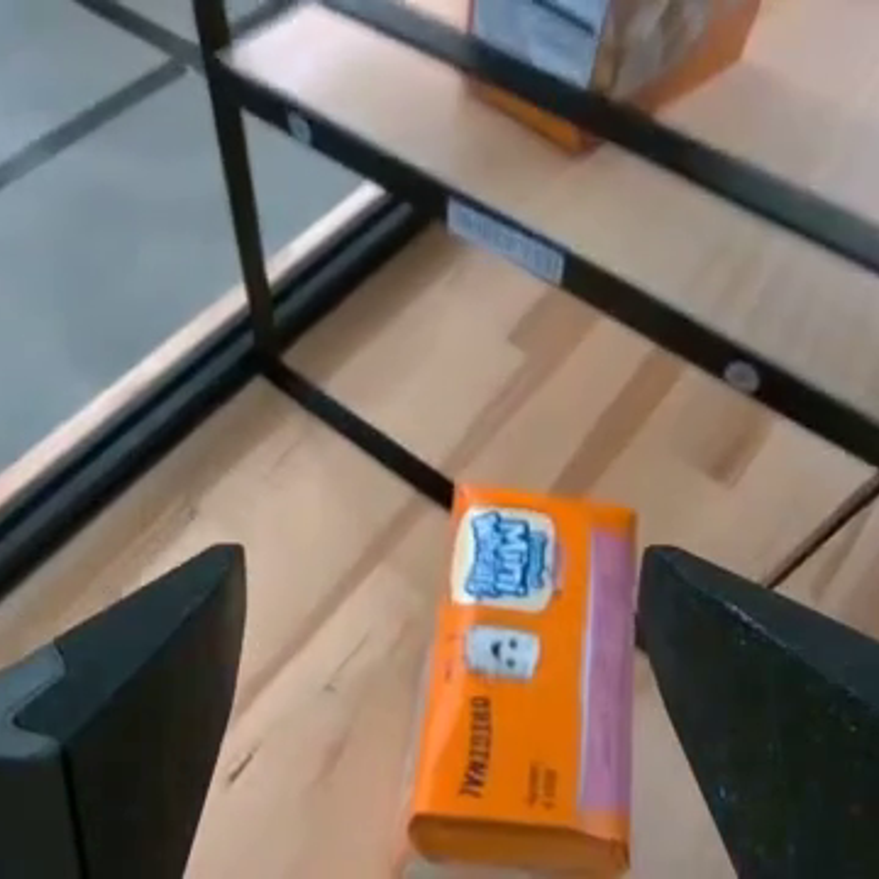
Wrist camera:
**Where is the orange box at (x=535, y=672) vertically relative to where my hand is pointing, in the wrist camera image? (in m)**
0.035 down

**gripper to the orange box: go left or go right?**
right

